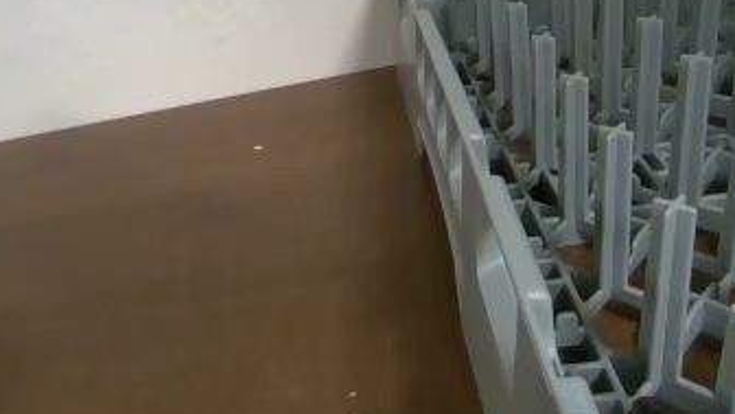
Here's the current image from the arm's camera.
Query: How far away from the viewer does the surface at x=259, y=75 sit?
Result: 60.8 cm.
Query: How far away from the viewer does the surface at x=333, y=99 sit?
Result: 57.6 cm.
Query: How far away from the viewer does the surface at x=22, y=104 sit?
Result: 59.7 cm.
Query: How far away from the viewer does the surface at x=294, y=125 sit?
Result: 54.9 cm.
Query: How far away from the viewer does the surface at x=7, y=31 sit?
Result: 56.1 cm.
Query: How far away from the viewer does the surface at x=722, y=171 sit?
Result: 39.1 cm.
